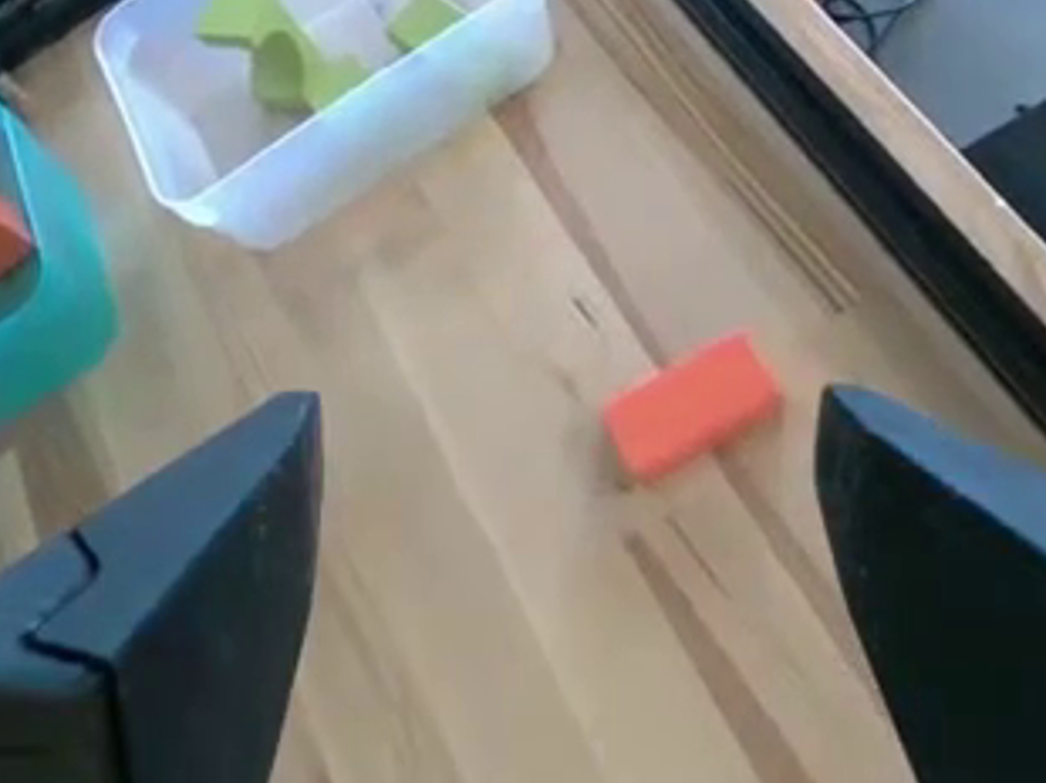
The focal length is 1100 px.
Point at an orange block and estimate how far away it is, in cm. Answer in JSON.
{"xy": [706, 396], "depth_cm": 39.7}
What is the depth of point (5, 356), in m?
0.470
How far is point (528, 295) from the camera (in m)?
0.455
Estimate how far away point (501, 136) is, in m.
0.493
